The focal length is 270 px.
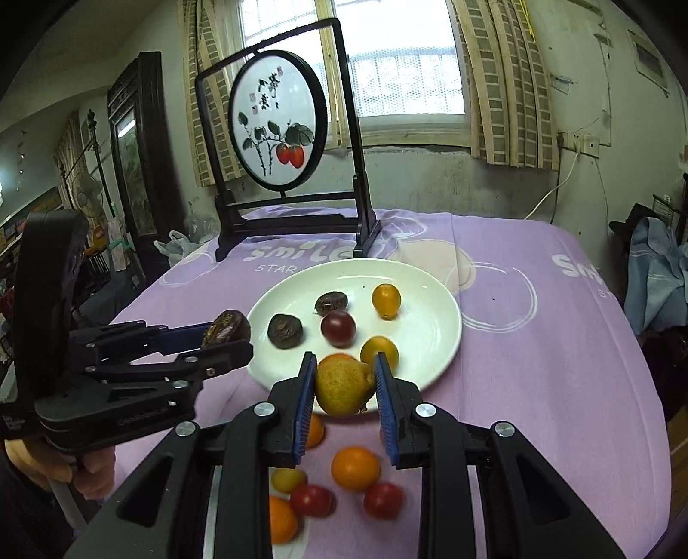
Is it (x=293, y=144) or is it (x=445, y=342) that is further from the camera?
(x=293, y=144)

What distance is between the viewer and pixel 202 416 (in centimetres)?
23.8

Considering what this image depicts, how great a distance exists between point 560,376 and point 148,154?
1835 millimetres

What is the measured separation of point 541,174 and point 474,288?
855mm

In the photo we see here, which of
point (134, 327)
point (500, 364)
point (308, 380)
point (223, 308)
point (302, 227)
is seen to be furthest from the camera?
point (302, 227)

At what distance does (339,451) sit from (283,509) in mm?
65

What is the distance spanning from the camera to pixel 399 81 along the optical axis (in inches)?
31.83

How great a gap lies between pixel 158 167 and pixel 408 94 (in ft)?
4.591

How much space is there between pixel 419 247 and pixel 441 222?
4.46 inches

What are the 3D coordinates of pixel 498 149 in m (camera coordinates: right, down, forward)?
(0.466, -0.437, 0.625)

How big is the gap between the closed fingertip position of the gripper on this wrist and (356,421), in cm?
12.6

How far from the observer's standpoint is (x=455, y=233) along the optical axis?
468mm

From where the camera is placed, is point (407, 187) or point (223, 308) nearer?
point (223, 308)

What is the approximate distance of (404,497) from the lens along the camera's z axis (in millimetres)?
158

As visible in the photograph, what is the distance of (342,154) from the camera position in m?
1.013

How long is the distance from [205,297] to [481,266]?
1.549ft

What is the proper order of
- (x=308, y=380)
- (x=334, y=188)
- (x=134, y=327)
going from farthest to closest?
1. (x=334, y=188)
2. (x=134, y=327)
3. (x=308, y=380)

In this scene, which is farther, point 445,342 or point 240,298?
point 240,298

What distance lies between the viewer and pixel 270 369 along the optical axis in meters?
0.275

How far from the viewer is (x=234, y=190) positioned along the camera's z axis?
1273 mm

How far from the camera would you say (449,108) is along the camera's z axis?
0.815m

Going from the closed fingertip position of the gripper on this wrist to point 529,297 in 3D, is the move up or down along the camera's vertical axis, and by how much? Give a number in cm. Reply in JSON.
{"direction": "up", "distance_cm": 3.1}

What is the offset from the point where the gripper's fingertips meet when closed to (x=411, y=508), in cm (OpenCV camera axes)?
(5.0, 12.9, 2.0)

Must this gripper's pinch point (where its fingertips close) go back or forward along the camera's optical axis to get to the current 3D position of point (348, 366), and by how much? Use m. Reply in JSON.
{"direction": "back", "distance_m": 0.023}

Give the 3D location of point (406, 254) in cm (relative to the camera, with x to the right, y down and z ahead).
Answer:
(10.4, -6.5, 43.8)

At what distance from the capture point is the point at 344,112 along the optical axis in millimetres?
920

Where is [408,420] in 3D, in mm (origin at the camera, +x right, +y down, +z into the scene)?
(19, 39, 73)
